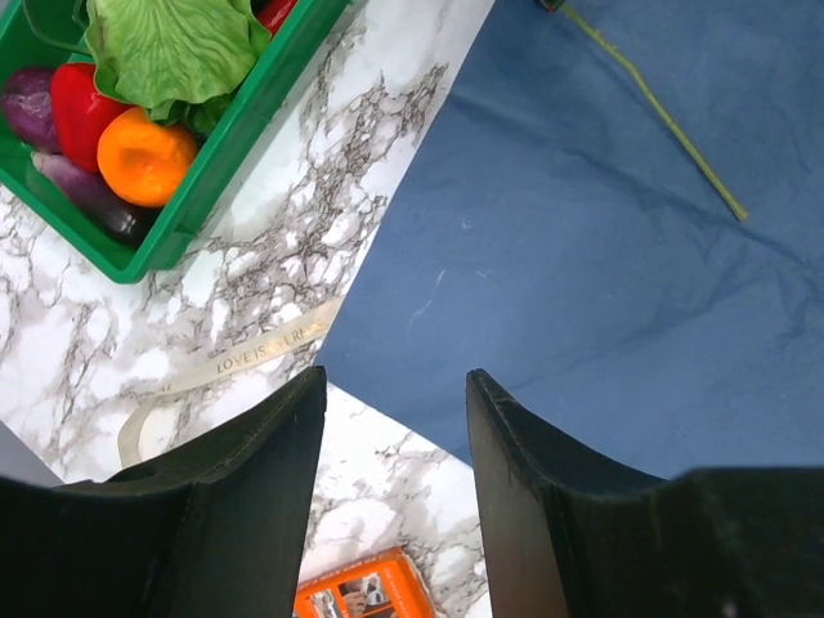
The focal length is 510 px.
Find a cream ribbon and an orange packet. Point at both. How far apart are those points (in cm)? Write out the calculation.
Cream ribbon: at (313, 325), depth ≈ 45.5 cm
Orange packet: at (379, 586), depth ≈ 42.3 cm
Offset across the image ≈ 22.8 cm
Depth offset = 45.5 - 42.3 = 3.2 cm
Distance = sqrt(offset across the image^2 + depth offset^2) = sqrt(22.8^2 + 3.2^2) = 23.0 cm
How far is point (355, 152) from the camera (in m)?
0.44
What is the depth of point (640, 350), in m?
0.40
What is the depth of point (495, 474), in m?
0.10
